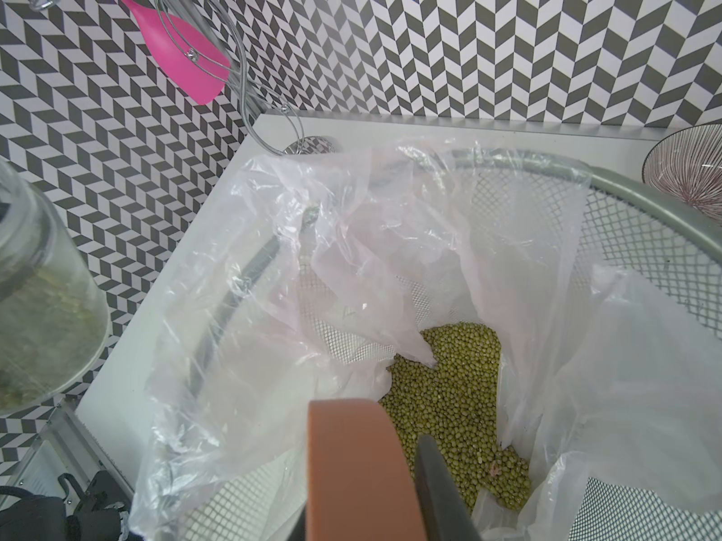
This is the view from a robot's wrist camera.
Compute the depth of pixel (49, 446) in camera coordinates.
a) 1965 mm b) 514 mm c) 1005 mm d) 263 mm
b)
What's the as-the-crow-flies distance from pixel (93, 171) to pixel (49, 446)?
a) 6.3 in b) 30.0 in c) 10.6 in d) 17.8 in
d)
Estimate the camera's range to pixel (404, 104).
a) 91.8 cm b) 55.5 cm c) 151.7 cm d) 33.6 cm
b)
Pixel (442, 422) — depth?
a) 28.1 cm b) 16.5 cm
a)
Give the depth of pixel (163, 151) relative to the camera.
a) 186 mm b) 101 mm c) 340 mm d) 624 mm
d)
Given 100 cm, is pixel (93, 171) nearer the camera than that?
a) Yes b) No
a)
